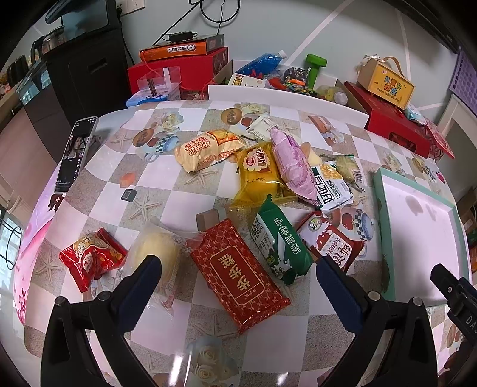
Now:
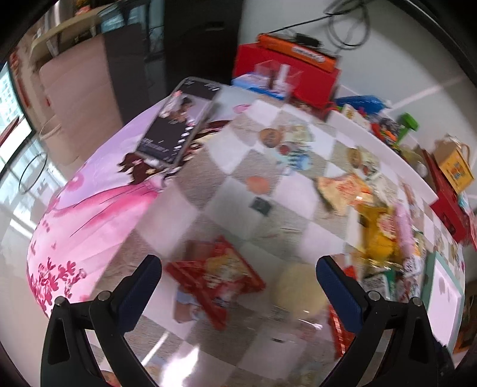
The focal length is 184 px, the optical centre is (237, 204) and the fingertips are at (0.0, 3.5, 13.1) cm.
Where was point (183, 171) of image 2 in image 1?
[70, 191]
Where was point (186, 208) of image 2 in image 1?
[79, 216]
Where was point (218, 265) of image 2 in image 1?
[78, 243]
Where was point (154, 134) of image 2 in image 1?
[61, 174]
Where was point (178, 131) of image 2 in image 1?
[74, 165]
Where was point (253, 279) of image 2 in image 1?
[112, 252]
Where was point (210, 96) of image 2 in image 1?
[91, 128]
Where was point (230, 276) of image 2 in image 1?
[83, 249]
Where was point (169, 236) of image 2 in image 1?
[70, 239]
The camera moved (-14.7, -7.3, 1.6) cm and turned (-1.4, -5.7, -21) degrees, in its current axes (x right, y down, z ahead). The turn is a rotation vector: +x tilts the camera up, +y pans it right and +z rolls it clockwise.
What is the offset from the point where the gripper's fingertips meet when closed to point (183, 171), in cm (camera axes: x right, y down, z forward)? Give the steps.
In image 1: (70, 191)
Lens distortion: too large to triangulate
Depth by eye: about 19.6 cm
Right of the camera: about -6.0 cm
Down from the camera: about -3.7 cm
Offset = (right, down, depth) - fingertips = (-6.0, -3.7, 19.6) - (0.0, 3.5, 13.1) = (-6.0, -7.2, 6.5) cm
Between the fingers? no
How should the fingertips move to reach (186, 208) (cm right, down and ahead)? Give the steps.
In image 1: (79, 216)
Lens distortion: too large to triangulate
Depth by eye: about 20.1 cm
Right of the camera = (x - centre x) * depth / focal length = (186 - 237) * 20.1 / 184 = -5.6 cm
Down from the camera = (y - centre y) * depth / focal length = (208 - 204) * 20.1 / 184 = 0.4 cm
Offset = (right, down, depth) - fingertips = (-5.6, 0.4, 20.1) - (0.0, 3.5, 13.1) = (-5.6, -3.1, 7.0) cm
Between the fingers? no
